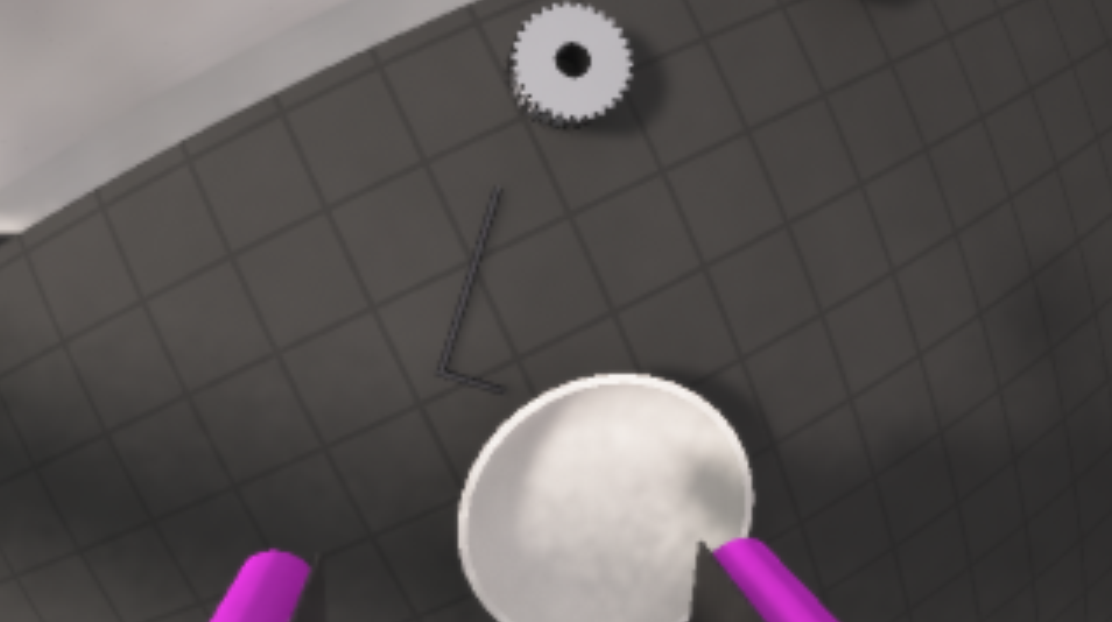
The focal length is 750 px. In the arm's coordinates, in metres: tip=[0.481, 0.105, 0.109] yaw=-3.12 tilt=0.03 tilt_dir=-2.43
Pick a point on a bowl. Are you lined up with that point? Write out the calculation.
Bowl: at (603, 511)
Spot straight below the gripper: (469, 410)
Offset right in the image ≈ 0.048 m
Offset up in the image ≈ -0.039 m
Image right, in the arm's axes = (cos(yaw), sin(yaw)) = (cos(-3.12), sin(-3.12)) = (-1.000, -0.022)
Image up, in the arm's axes = (-sin(yaw), cos(yaw)) = (0.022, -1.000)
Move = offset right × image right + offset up × image up = 0.048 × (-1.000, -0.022) + (-0.039) × (0.022, -1.000) = (-0.049, 0.038) m
Goal = tip + move = (0.481, 0.105) + (-0.049, 0.038) = (0.432, 0.143) m
Distance to move = √((-0.049)² + 0.038²) = 0.062 m
Lined up (within 0.02 m)? 0.062 ≥ 0.02, so no
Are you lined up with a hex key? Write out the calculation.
Hex key: at (463, 302)
Spot straight below the gripper: (469, 410)
Offset right in the image ≈ -0.002 m
Offset up in the image ≈ 0.038 m
Image right, in the arm's axes = (cos(yaw), sin(yaw)) = (cos(-3.12), sin(-3.12)) = (-1.000, -0.022)
Image up, in the arm's axes = (-sin(yaw), cos(yaw)) = (0.022, -1.000)
Move = offset right × image right + offset up × image up = -0.002 × (-1.000, -0.022) + 0.038 × (0.022, -1.000) = (0.003, -0.038) m
Goal = tip + move = (0.481, 0.105) + (0.003, -0.038) = (0.484, 0.067) m
Distance to move = √(0.003² + (-0.038)²) = 0.038 m
Lined up (within 0.02 m)? 0.038 ≥ 0.02, so no
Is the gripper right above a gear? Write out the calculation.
Gear: at (582, 50)
Spot straight below the gripper: (469, 410)
Offset right in the image ≈ 0.037 m
Offset up in the image ≈ 0.121 m
Image right, in the arm's axes = (cos(yaw), sin(yaw)) = (cos(-3.12), sin(-3.12)) = (-1.000, -0.022)
Image up, in the arm's axes = (-sin(yaw), cos(yaw)) = (0.022, -1.000)
Move = offset right × image right + offset up × image up = 0.037 × (-1.000, -0.022) + 0.121 × (0.022, -1.000) = (-0.034, -0.122) m
Goal = tip + move = (0.481, 0.105) + (-0.034, -0.122) = (0.447, -0.017) m
Distance to move = √((-0.034)² + (-0.122)²) = 0.127 m
Lined up (within 0.02 m)? 0.127 ≥ 0.02, so no
